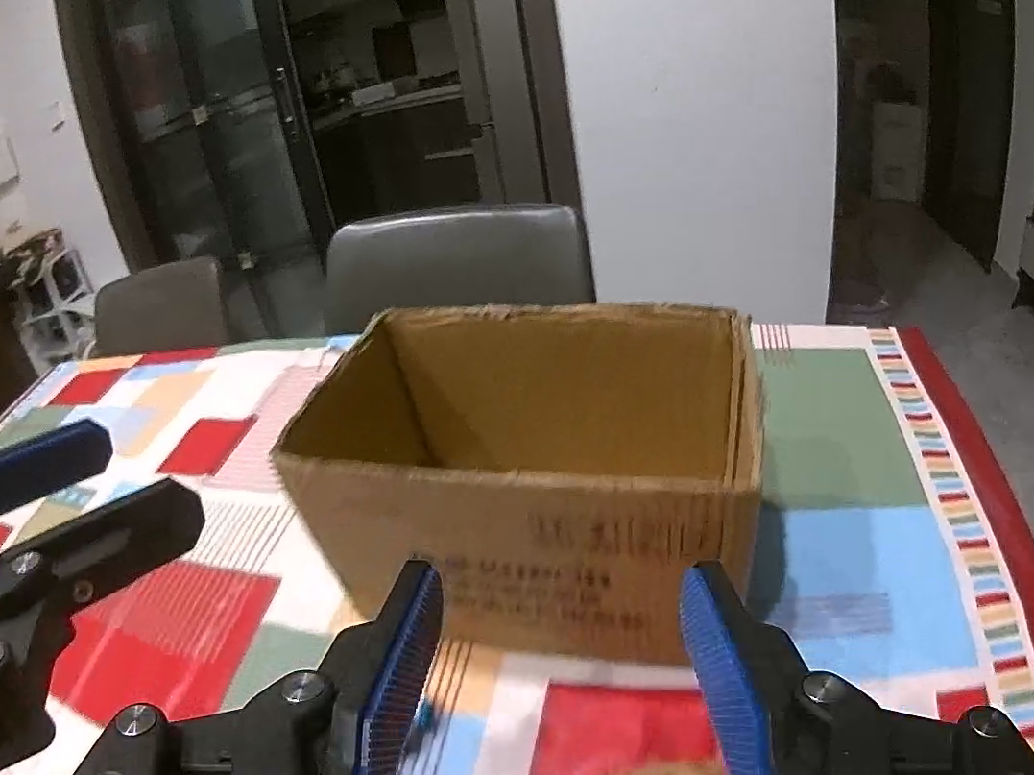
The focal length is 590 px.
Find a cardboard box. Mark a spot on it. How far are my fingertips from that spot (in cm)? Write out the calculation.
Where the fingertips would meet: at (566, 577), depth ~ 12.9 cm
Cardboard box: at (561, 456), depth ~ 41.5 cm
Forward = object depth - fingertip depth = 41.5 - 12.9 = 28.6 cm
Right of the fingertips ~ -0.2 cm
Down from the fingertips ~ -0.7 cm
Straight-line distance = sqrt(forward**2 + right**2 + down**2) = sqrt(28.6**2 + (-0.2)**2 + (-0.7)**2) = 28.6 cm
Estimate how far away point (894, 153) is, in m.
2.683
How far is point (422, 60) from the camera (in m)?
3.188
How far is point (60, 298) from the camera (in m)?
1.517
